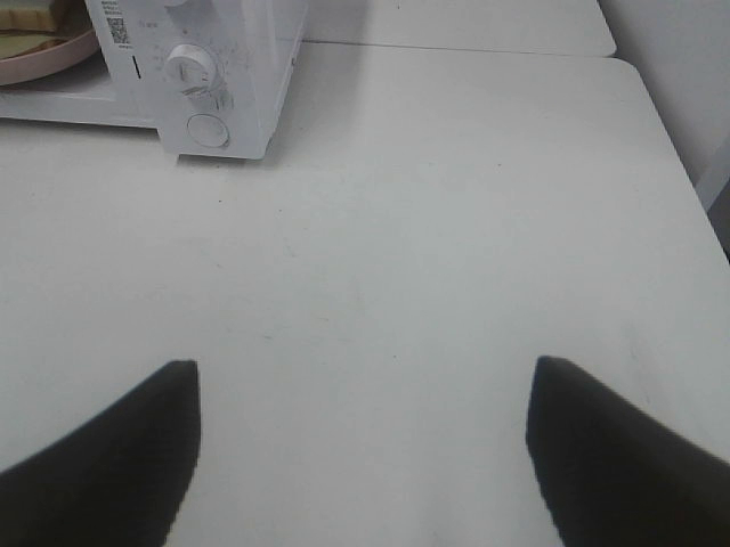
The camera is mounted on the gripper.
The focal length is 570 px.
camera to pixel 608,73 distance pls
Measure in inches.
26.5 in
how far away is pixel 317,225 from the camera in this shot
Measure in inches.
19.5 in
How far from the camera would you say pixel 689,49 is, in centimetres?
60.8 cm
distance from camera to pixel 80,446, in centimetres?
8.2 cm
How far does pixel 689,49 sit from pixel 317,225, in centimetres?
44.3 cm
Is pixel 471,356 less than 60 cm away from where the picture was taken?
Yes
